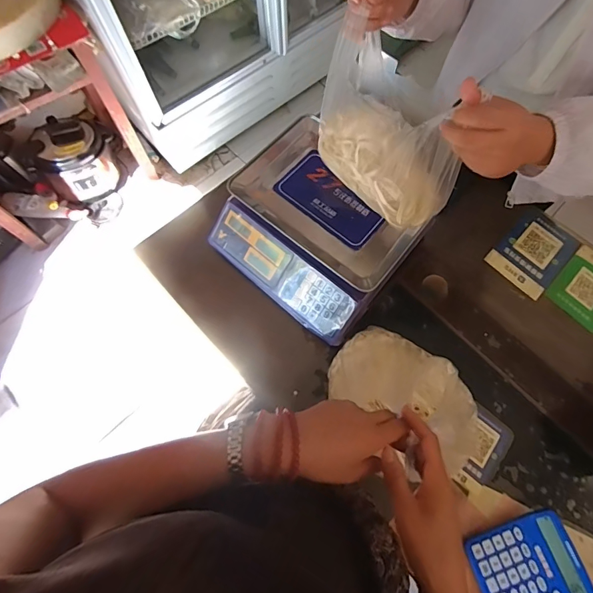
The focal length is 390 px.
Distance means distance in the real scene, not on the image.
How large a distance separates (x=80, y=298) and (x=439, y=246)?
1.51 meters

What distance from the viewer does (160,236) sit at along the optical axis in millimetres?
799

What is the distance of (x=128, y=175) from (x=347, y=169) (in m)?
1.47

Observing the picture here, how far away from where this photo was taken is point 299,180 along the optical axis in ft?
2.35

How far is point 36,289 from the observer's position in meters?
1.66

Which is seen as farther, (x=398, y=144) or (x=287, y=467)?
(x=398, y=144)

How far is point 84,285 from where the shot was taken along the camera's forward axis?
1733mm

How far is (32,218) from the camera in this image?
1609 mm

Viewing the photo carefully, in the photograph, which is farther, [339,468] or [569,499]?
[569,499]

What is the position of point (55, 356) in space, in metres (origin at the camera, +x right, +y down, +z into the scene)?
(-0.928, 0.212, 1.678)

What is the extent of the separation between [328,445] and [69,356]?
62.99 inches

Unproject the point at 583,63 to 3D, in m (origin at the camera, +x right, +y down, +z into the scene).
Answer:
(0.398, -0.322, 0.468)

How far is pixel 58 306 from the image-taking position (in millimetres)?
1700

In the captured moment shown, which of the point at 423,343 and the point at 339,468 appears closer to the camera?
the point at 339,468

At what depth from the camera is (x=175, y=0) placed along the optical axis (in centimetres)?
110.9

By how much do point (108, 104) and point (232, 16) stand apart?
0.57 meters

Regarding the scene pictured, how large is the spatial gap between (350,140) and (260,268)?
31.9 centimetres

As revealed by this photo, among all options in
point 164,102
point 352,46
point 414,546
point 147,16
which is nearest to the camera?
point 414,546

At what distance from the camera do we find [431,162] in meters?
0.45

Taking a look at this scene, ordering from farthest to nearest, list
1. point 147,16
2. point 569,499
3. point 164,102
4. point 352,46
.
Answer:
point 164,102, point 147,16, point 569,499, point 352,46

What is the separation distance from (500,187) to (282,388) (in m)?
0.60

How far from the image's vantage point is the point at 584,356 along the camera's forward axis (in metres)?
0.70

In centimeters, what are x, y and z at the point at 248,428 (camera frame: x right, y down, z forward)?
(-4.2, 11.9, 39.5)
